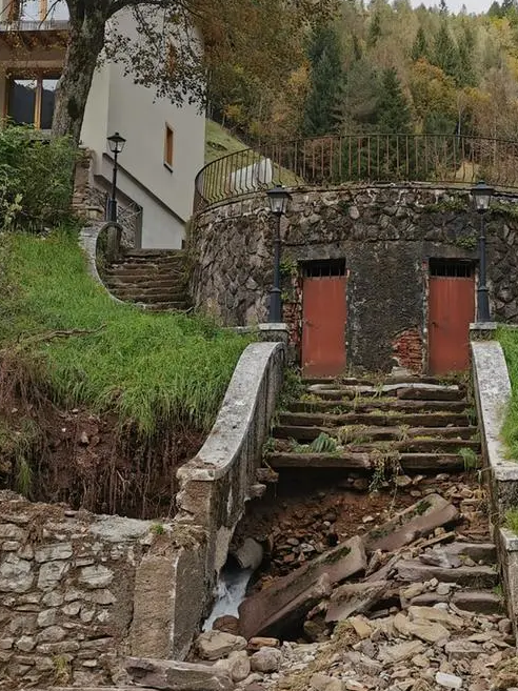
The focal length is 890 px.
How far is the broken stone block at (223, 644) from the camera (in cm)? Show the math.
Opposite edges: (195, 651), (244, 639)
True size ≈ 38.3 cm
Apparent size = √((244 − 195)² + (651 − 639)²) = 50 px
Depth = focal length × true size / apparent size = 890 × 38.3 / 50 = 681.7 cm
